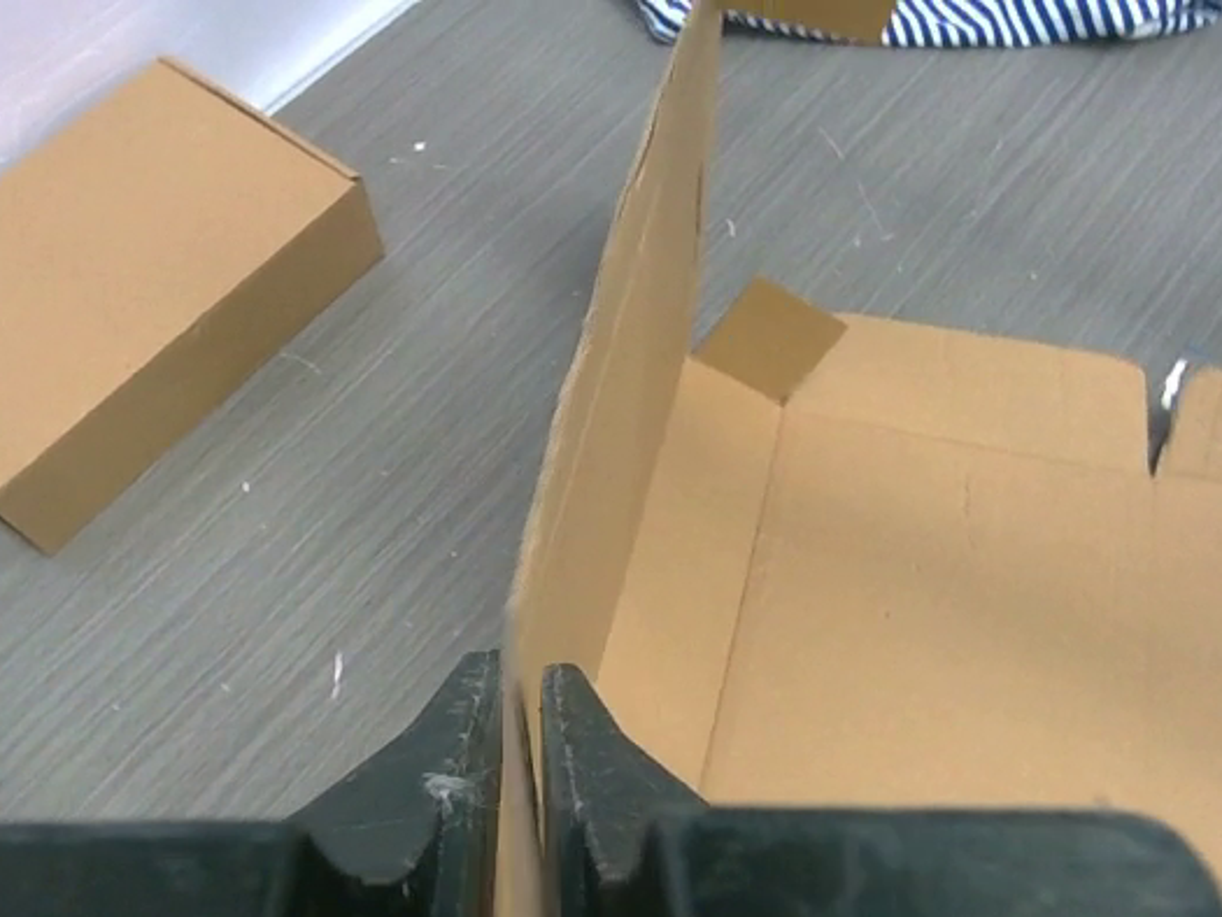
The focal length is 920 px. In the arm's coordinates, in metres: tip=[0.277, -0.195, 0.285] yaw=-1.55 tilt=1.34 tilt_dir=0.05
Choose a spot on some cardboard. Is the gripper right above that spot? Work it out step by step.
Cardboard: pixel (857, 559)
Where the gripper would land: (588, 875)
Error right in the picture ≈ 0.133 m
Error up in the picture ≈ 0.143 m
Picture right, in the arm's axes = (cos(yaw), sin(yaw)) = (cos(-1.55), sin(-1.55)) = (0.021, -1.000)
Picture up, in the arm's axes = (-sin(yaw), cos(yaw)) = (1.000, 0.021)
Move = error right × picture right + error up × picture up = 0.133 × (0.021, -1.000) + 0.143 × (1.000, 0.021) = (0.146, -0.130) m
New position = tip + move = (0.277, -0.195) + (0.146, -0.130) = (0.423, -0.325) m
Distance to move = √(0.146² + (-0.130)²) = 0.195 m
Lined up (within 0.02 m)? 0.195 ≥ 0.02, so no
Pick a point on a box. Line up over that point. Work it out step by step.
Box: pixel (87, 308)
Where the gripper would land: (588, 875)
Error right in the picture ≈ -0.253 m
Error up in the picture ≈ 0.278 m
Picture right, in the arm's axes = (cos(yaw), sin(yaw)) = (cos(-1.55), sin(-1.55)) = (0.021, -1.000)
Picture up, in the arm's axes = (-sin(yaw), cos(yaw)) = (1.000, 0.021)
Move = error right × picture right + error up × picture up = -0.253 × (0.021, -1.000) + 0.278 × (1.000, 0.021) = (0.273, 0.259) m
New position = tip + move = (0.277, -0.195) + (0.273, 0.259) = (0.550, 0.064) m
Distance to move = √(0.273² + 0.259²) = 0.376 m
Lined up already (within 0.02 m)? 0.376 ≥ 0.02, so no
